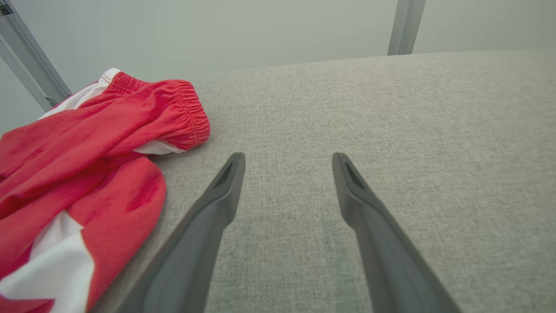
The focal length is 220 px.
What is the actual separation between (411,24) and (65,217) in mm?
751

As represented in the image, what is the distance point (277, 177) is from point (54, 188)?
14.4cm

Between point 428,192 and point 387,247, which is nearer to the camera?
point 387,247

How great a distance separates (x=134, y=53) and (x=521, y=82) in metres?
0.789

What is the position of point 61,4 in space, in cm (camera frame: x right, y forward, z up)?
(-54.1, 49.8, 38.0)

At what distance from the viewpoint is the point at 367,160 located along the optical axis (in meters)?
0.159

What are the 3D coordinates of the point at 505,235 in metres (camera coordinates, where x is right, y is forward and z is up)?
(0.124, 0.114, -0.043)

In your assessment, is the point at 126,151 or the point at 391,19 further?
the point at 391,19

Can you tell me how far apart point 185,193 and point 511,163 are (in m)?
0.229

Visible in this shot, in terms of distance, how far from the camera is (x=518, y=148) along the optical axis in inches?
6.01

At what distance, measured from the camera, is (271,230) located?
5.17 inches

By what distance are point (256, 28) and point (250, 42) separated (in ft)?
0.128

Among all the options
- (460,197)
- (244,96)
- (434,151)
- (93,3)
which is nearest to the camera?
(460,197)

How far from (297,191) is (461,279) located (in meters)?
0.095

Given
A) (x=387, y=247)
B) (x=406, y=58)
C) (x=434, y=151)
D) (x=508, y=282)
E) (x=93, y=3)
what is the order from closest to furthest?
(x=387, y=247)
(x=508, y=282)
(x=434, y=151)
(x=406, y=58)
(x=93, y=3)

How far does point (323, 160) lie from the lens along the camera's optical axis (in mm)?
164

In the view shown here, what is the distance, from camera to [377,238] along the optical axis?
0.214 feet

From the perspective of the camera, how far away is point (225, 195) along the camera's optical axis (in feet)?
0.258

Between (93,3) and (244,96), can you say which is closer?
(244,96)

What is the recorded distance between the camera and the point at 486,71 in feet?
0.800

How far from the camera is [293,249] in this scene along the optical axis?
0.122 metres

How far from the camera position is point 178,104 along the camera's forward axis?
0.169 metres

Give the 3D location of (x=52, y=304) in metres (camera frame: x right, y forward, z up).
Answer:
(-0.111, 0.102, -0.073)
